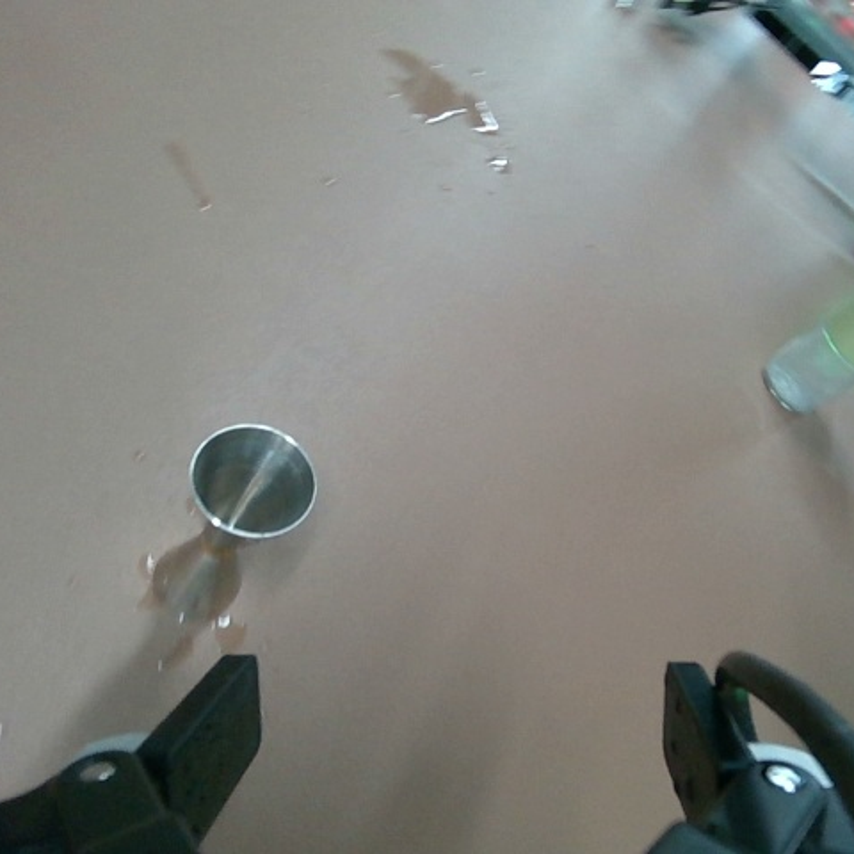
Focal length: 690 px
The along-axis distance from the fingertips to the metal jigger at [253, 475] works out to 12.2 centimeters.
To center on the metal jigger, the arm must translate left.
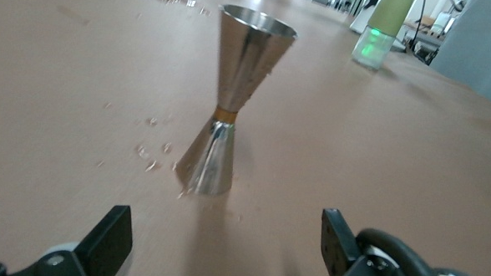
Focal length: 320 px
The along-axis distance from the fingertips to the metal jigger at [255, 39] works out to 1.3 centimeters.
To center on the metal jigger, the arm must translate right.
